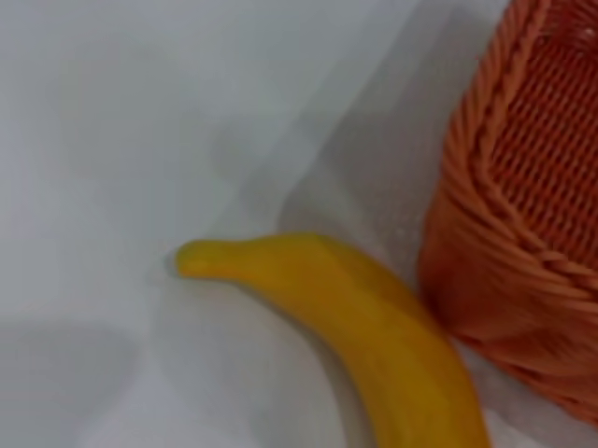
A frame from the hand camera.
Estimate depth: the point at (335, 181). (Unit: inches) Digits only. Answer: 10.3
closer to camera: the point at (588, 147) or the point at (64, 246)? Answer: point at (64, 246)
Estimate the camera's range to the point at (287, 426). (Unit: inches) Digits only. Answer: 8.6
